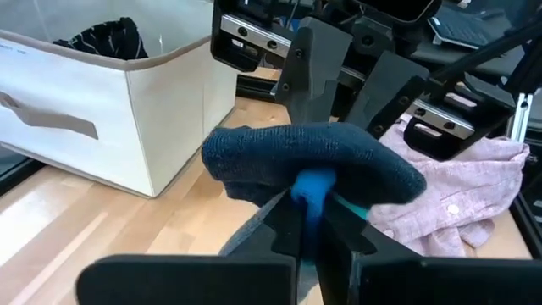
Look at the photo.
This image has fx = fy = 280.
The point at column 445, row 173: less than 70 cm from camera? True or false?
True.
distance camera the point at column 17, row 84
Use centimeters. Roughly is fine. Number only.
32
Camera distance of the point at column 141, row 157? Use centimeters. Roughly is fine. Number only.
34
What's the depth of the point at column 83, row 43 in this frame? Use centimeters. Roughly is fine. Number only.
36
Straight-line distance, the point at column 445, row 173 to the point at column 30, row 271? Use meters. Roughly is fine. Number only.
0.52
